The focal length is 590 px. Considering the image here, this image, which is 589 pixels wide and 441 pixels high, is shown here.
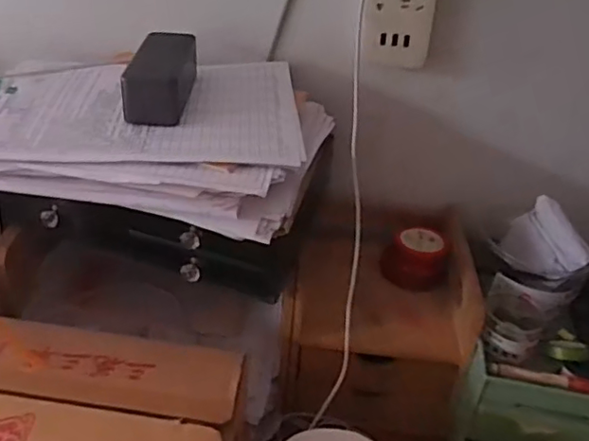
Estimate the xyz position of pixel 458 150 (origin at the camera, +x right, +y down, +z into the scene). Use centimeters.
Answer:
(18.7, -8.1, 68.7)

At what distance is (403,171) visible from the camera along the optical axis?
0.686 m

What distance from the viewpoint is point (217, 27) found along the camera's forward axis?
2.009ft

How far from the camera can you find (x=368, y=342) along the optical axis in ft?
2.108

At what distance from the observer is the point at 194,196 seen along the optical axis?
47.9cm

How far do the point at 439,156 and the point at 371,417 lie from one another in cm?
35.4

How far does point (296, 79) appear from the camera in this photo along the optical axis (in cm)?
66.8

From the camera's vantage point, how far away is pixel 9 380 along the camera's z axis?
0.473m

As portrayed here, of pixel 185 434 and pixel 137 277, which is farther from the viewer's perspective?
pixel 137 277

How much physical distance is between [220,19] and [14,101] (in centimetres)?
22.8

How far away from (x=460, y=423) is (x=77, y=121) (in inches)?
19.26

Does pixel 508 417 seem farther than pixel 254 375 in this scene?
No

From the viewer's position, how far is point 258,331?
71.0 cm

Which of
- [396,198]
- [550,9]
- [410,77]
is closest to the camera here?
[410,77]

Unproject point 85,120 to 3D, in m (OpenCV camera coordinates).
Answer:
(-0.201, -0.096, 0.548)

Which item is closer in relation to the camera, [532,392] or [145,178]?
[145,178]

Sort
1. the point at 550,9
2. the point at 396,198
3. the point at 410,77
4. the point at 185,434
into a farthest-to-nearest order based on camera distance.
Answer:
the point at 550,9 > the point at 396,198 > the point at 410,77 > the point at 185,434

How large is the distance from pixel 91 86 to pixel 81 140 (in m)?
0.107

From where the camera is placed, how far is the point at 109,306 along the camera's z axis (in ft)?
2.392

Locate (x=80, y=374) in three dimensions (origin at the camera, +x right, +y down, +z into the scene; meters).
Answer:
(-0.178, 0.126, 0.491)

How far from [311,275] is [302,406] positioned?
0.144 m

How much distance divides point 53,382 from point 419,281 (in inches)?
16.11

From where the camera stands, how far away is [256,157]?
20.44 inches
